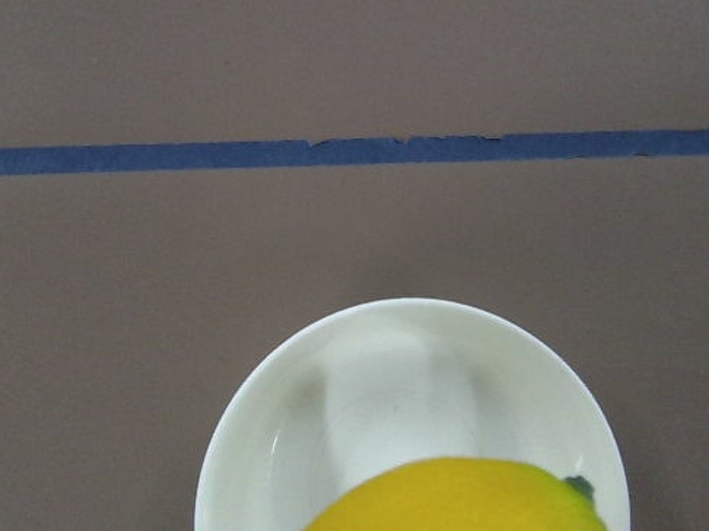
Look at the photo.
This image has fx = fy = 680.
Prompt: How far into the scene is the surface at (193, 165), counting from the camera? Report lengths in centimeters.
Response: Estimated at 23.9 centimeters.

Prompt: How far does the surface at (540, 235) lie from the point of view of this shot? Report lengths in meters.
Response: Looks like 0.243 meters.

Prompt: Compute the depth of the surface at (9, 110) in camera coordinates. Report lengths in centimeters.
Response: 23.8 centimeters or so.

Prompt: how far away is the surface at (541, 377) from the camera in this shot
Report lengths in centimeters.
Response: Depth: 21.1 centimeters.

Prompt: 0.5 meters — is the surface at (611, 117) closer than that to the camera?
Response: yep

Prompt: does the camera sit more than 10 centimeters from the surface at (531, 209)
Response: yep

